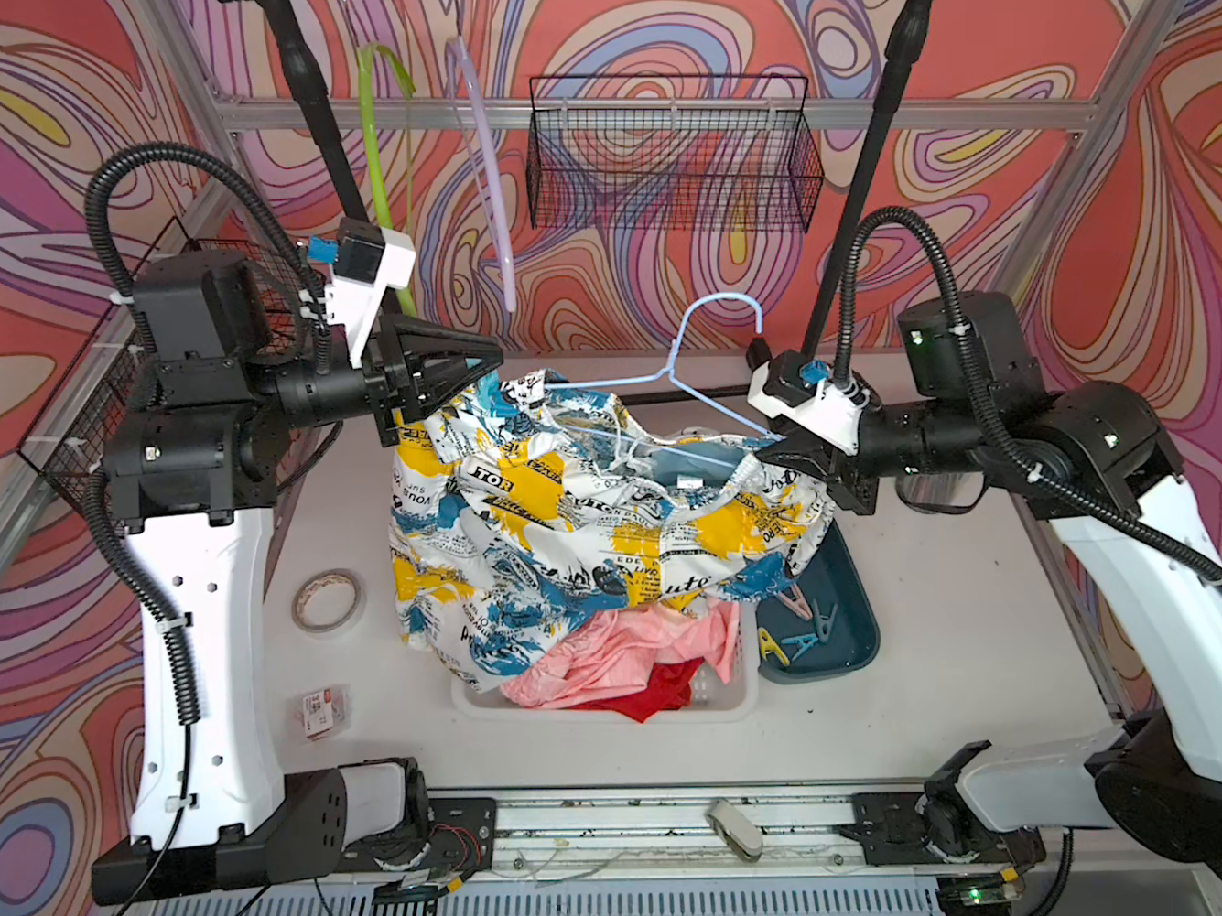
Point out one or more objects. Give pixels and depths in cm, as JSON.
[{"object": "teal grey clothespin", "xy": [823, 622], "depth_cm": 89.0}, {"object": "red shorts", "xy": [670, 686], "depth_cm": 77.4}, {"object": "yellow clothespin", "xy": [767, 645], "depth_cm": 87.1}, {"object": "white pedal on rail", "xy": [743, 836], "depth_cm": 71.8}, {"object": "paperclip box", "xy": [325, 708], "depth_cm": 81.4}]
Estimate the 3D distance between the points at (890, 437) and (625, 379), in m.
0.203
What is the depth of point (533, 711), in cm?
74.3
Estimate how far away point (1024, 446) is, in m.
0.404
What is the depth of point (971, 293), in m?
0.452
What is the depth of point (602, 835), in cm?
76.0
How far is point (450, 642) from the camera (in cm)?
73.5
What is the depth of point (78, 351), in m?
0.647
